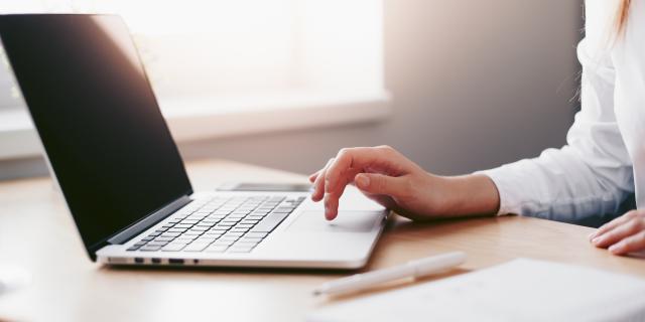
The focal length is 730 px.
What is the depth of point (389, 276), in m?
0.606
